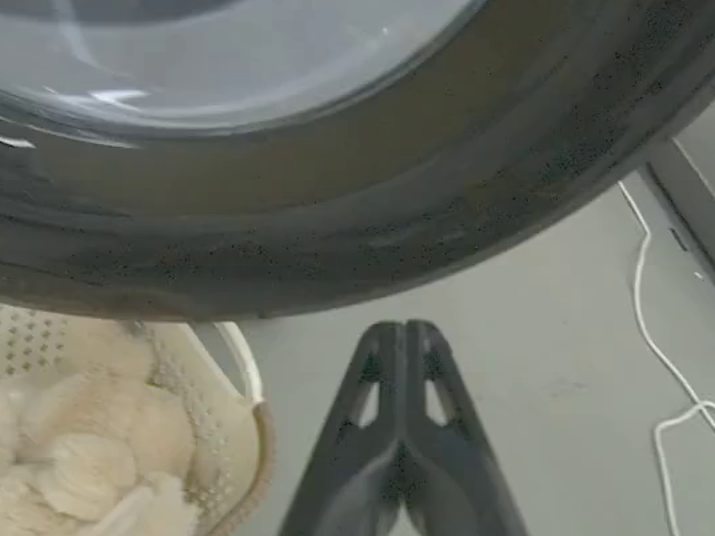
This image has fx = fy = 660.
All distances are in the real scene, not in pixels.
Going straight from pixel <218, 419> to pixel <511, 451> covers 0.43 metres.
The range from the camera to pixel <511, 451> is 0.79 metres.
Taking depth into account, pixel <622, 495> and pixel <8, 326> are 0.74 metres apart.
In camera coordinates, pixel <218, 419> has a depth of 0.51 metres.
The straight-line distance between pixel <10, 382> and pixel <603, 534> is 0.67 metres.
